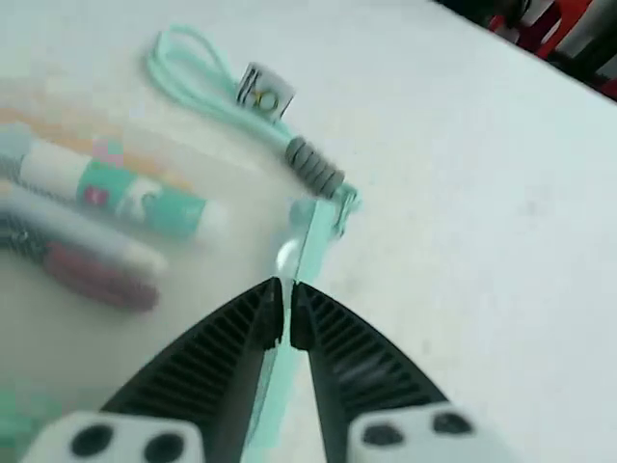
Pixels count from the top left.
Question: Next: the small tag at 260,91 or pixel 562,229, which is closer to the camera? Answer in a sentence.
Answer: Pretty sure it's the small tag at 260,91.

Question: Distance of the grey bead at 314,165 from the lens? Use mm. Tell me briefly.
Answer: Somewhere near 245mm.

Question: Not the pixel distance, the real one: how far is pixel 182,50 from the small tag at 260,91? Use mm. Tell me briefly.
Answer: Around 56mm.

